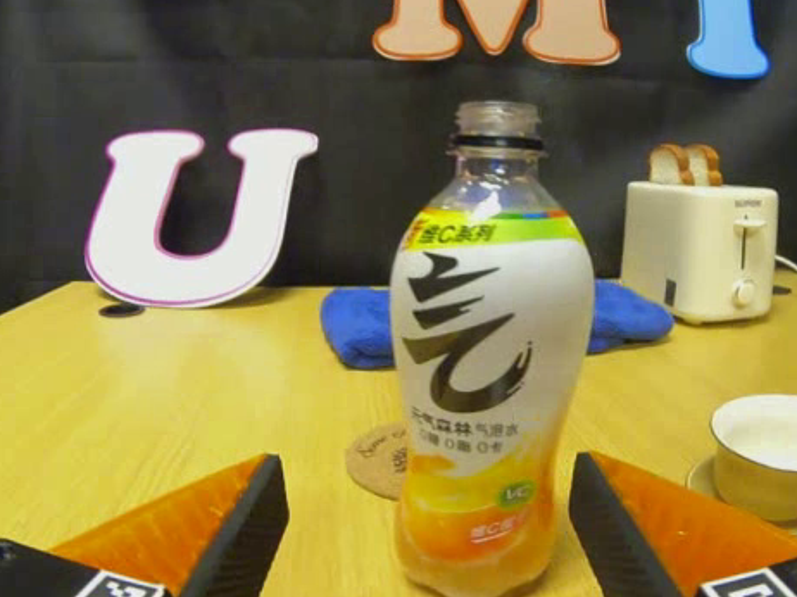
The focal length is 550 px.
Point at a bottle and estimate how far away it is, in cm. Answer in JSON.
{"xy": [494, 285], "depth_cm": 14.0}
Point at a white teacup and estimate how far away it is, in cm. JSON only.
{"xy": [794, 440], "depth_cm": 21.2}
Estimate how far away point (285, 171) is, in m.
0.704
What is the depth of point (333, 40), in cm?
71.6
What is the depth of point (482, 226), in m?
0.148
